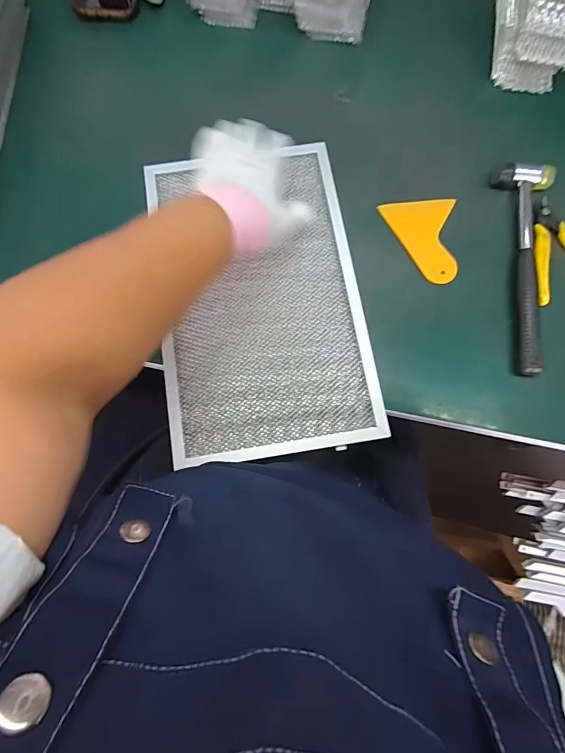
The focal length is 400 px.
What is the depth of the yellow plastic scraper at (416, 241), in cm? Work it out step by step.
Edge pixels: (435, 199), (435, 285)
Physical size: about 9.5 cm
Size in the image = 285 - 199 = 86 px
Distance = focal length * physical size / size in the image = 400 * 9.5 / 86 = 44.2 cm
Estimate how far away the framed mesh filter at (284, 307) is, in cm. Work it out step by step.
Edge pixels: (300, 144), (339, 449)
Physical size: about 32.2 cm
Size in the image = sqrt((339 - 300)^2 + (449 - 144)^2) = 307 px
Distance = focal length * physical size / size in the image = 400 * 32.2 / 307 = 42.0 cm
